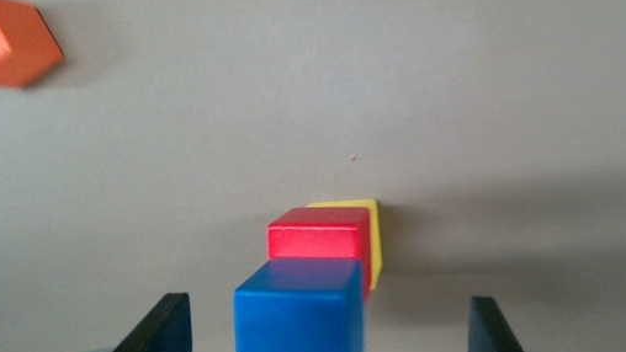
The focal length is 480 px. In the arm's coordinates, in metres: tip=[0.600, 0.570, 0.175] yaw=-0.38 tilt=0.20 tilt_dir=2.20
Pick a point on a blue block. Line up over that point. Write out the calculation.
Blue block: at (298, 309)
Spot straight below the gripper: (392, 217)
Error right in the picture ~ -0.023 m
Error up in the picture ~ -0.012 m
Picture right, in the arm's axes = (cos(yaw), sin(yaw)) = (cos(-0.38), sin(-0.38)) = (0.929, -0.371)
Picture up, in the arm's axes = (-sin(yaw), cos(yaw)) = (0.371, 0.929)
Move = error right * picture right + error up * picture up = -0.023 * (0.929, -0.371) + (-0.012) * (0.371, 0.929) = (-0.026, -0.003) m
Goal = tip + move = (0.600, 0.570) + (-0.026, -0.003) = (0.574, 0.567) m
Length of the move = sqrt((-0.026)**2 + (-0.003)**2) = 0.026 m
Lined up to begin with (within 0.02 m)? 0.026 >= 0.02, so no
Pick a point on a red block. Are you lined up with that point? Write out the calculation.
Red block: at (332, 233)
Spot straight below the gripper: (392, 217)
Error right in the picture ~ -0.019 m
Error up in the picture ~ 0.010 m (measured parallel to the ground, though from here the point appears below the landing spot)
Picture right, in the arm's axes = (cos(yaw), sin(yaw)) = (cos(-0.38), sin(-0.38)) = (0.929, -0.371)
Picture up, in the arm's axes = (-sin(yaw), cos(yaw)) = (0.371, 0.929)
Move = error right * picture right + error up * picture up = -0.019 * (0.929, -0.371) + 0.010 * (0.371, 0.929) = (-0.014, 0.016) m
Goal = tip + move = (0.600, 0.570) + (-0.014, 0.016) = (0.586, 0.586) m
Length of the move = sqrt((-0.014)**2 + 0.016**2) = 0.021 m
Lined up (within 0.02 m)? 0.021 >= 0.02, so no
